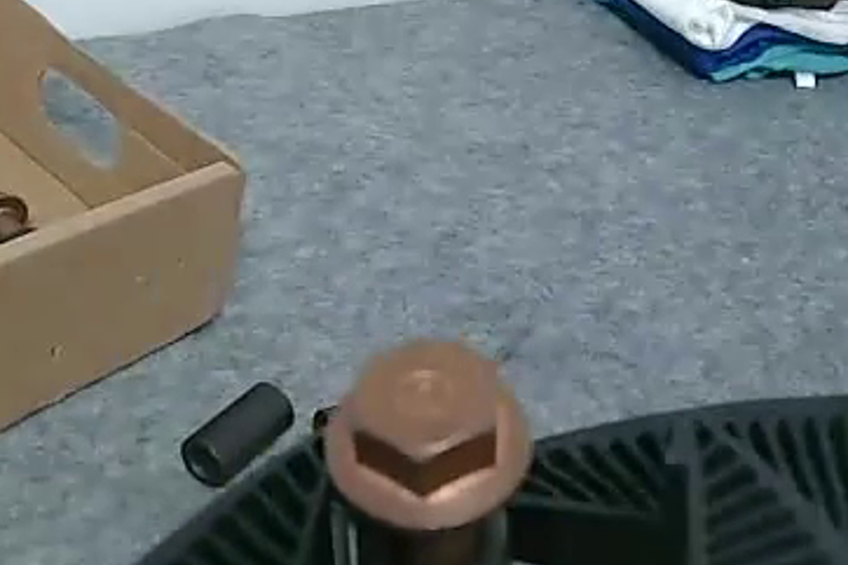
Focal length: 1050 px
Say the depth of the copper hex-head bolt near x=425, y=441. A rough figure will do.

11 centimeters.

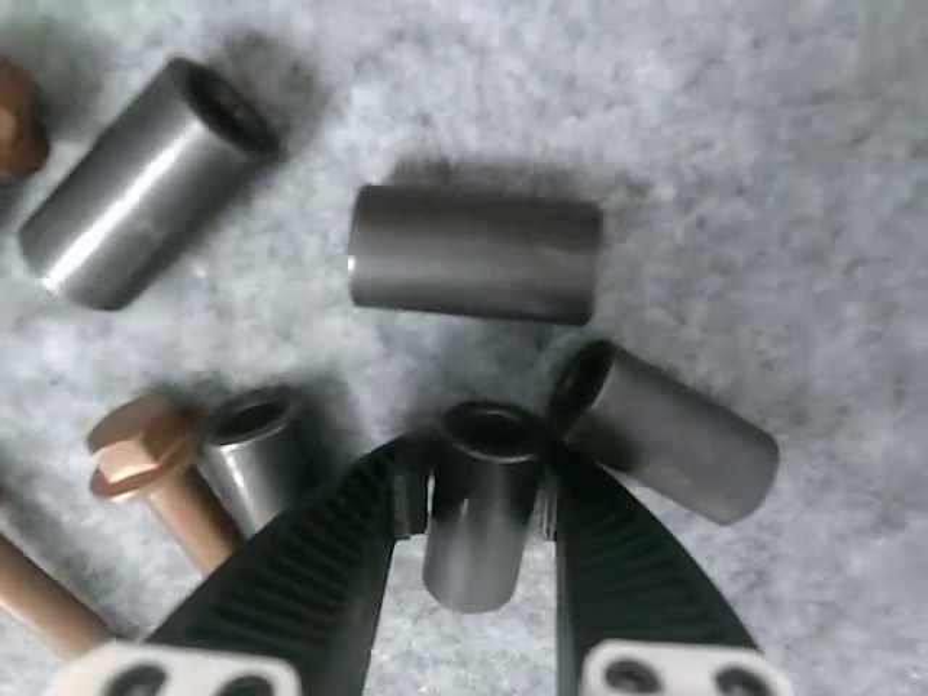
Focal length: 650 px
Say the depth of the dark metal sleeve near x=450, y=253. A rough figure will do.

9 centimeters.

